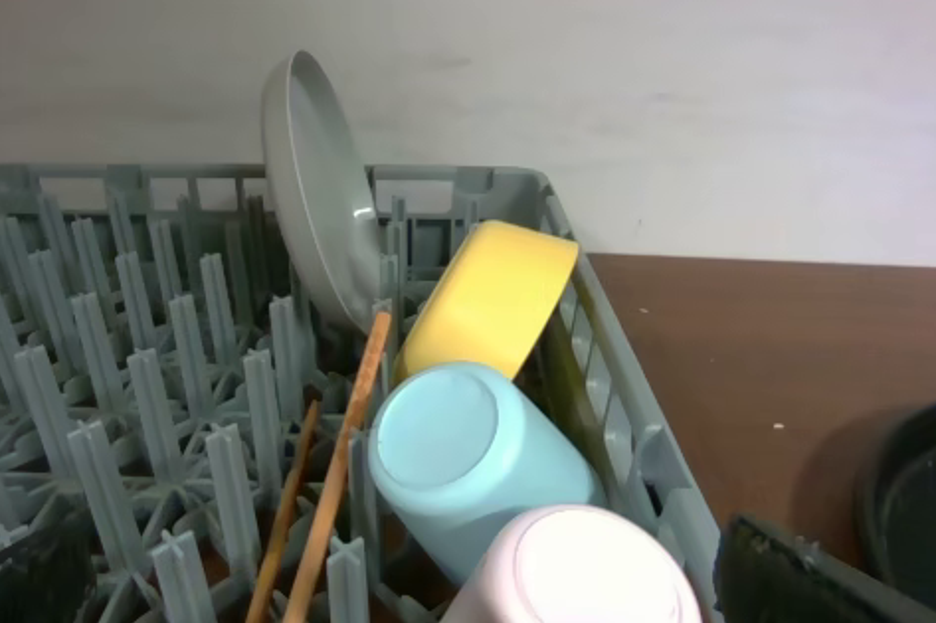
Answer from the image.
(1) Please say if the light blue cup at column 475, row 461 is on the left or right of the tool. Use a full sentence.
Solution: To bring the tool in line with the light blue cup at column 475, row 461, nudge it right.
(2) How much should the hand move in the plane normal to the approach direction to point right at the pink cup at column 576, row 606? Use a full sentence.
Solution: Move the gripper 43 mm to the right and 63 mm down.
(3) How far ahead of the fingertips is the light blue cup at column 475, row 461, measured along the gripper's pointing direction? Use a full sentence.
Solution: The forward distance from the fingertips along the gripper's axis to the light blue cup at column 475, row 461 is 92 mm.
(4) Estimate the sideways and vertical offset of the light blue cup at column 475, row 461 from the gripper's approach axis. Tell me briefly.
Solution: Go 21 mm to the right and 55 mm down.
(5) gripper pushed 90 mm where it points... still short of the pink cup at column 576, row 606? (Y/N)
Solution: N
